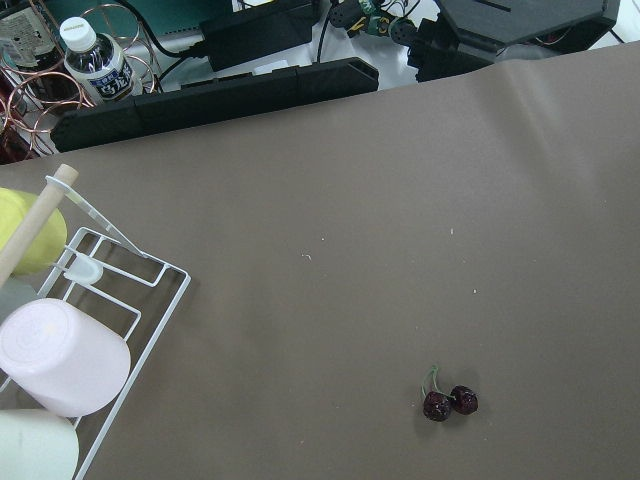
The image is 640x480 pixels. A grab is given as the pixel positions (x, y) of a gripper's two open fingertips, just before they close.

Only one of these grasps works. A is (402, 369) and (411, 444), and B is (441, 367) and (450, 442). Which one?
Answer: B

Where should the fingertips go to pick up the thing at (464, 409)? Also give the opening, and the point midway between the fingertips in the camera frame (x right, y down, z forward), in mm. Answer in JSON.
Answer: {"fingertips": [[441, 378], [453, 429]], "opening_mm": 48, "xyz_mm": [124, 158, 455]}

